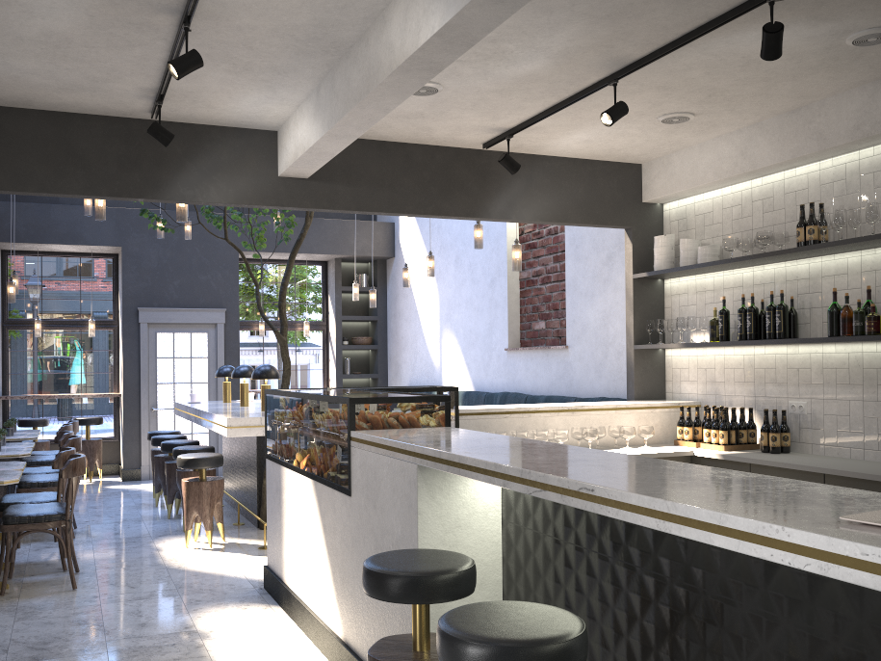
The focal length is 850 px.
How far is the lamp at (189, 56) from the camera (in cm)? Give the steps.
Opposite edges: (184, 26), (201, 67)
Actual size ≈ 19.8 cm
Apparent size = sqrt((201 - 184)^2 + (67 - 26)^2) = 44 px
Distance = focal length * actual size / apparent size = 850 * 19.8 / 44 = 382.5 cm
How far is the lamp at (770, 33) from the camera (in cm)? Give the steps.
Opposite edges: (775, 1), (770, 61)
Actual size ≈ 25.3 cm
Apparent size = sqrt((775 - 770)^2 + (61 - 1)^2) = 60 px
Distance = focal length * actual size / apparent size = 850 * 25.3 / 60 = 358.4 cm
